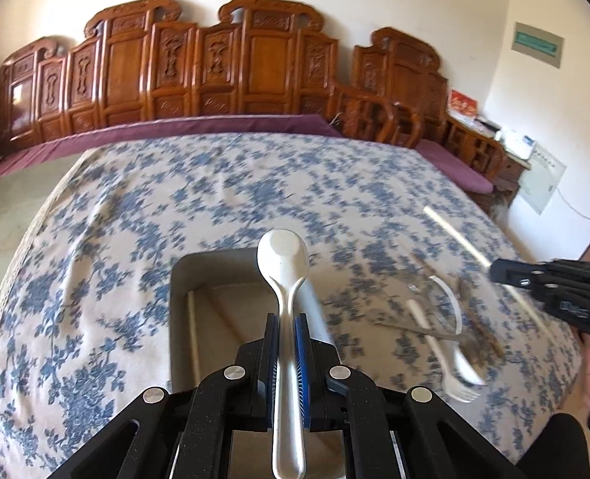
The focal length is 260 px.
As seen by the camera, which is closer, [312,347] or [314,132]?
[312,347]

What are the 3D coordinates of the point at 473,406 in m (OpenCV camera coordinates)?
(0.203, 0.181, 0.198)

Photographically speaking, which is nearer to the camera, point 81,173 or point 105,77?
point 81,173

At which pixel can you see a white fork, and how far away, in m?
(452, 383), 0.220 m

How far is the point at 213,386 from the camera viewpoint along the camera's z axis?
6.9cm

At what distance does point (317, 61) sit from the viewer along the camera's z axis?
44.16 inches

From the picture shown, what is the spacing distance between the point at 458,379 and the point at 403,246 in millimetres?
220

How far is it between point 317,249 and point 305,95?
3.707 feet

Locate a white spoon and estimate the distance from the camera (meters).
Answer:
(283, 260), 0.158 meters

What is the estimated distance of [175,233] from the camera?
1.074 feet

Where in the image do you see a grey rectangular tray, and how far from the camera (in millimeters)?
(185, 273), 235 millimeters

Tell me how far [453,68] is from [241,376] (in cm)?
206.7

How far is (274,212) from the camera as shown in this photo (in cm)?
39.0

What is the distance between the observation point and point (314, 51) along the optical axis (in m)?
1.087

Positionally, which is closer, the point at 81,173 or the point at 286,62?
the point at 81,173

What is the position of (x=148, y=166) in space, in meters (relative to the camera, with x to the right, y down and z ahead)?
(-0.292, -0.152, 0.457)

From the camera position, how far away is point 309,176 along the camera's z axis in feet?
1.653

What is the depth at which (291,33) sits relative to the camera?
1.013 meters

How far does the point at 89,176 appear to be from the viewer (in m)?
0.401

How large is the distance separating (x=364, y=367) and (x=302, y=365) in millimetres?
179
